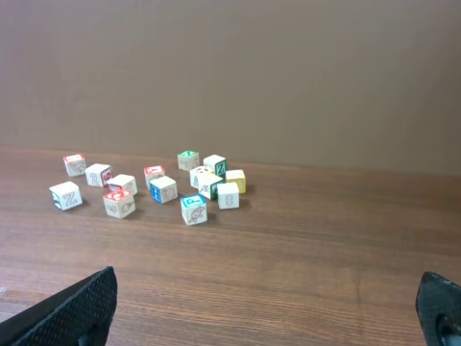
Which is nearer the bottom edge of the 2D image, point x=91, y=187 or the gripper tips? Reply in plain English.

The gripper tips are nearer the bottom of the 2D image than point x=91, y=187.

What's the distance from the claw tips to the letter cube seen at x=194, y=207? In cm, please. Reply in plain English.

The letter cube seen at x=194, y=207 lies roughly 34.7 centimeters from the fingertips.

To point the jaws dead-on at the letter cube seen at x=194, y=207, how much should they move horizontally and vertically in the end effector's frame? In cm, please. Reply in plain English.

In the tool frame, pointing the fingers straight at the letter cube seen at x=194, y=207 calls for a shift of 10.1 centimeters to the left and 15.0 centimeters down.

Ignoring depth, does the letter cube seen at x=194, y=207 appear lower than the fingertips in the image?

No.

